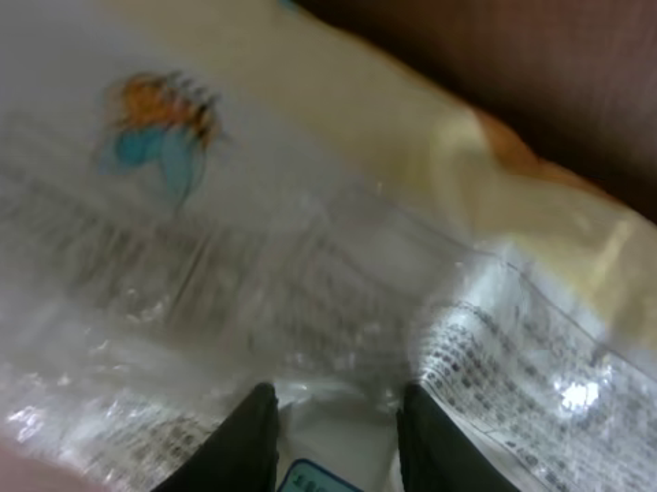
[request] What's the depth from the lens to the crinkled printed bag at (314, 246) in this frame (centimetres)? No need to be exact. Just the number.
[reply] 12
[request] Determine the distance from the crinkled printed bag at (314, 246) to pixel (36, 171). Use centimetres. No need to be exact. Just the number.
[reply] 8
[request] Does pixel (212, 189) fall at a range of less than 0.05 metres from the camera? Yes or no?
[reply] no
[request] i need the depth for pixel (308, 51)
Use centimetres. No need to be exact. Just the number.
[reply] 11
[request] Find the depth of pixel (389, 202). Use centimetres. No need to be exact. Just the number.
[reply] 11
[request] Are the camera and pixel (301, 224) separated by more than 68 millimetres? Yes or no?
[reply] yes
